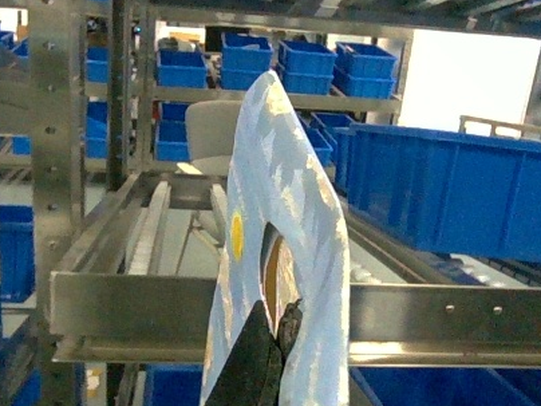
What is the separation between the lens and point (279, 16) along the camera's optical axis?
1264 millimetres

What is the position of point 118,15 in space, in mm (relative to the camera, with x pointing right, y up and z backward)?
(-316, 391, -1090)

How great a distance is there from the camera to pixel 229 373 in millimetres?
75

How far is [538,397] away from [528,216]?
1.868ft

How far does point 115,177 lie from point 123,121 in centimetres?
12.9

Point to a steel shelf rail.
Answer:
(189, 322)

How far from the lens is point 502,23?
1356mm

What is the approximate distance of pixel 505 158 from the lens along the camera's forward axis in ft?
2.495

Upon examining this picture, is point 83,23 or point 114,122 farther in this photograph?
point 114,122

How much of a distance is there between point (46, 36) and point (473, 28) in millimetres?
1095

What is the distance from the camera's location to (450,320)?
644 millimetres

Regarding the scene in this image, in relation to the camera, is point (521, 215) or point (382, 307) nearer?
point (382, 307)

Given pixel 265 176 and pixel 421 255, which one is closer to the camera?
pixel 265 176

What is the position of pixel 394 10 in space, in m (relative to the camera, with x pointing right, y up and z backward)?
(0.289, 0.454, -1.280)

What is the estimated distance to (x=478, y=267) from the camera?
82.7 cm

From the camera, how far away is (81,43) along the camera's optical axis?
615mm

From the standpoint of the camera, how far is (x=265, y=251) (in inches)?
3.93

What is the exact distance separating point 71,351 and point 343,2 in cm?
100.6

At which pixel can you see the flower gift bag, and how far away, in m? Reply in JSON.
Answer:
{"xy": [295, 236], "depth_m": 0.085}
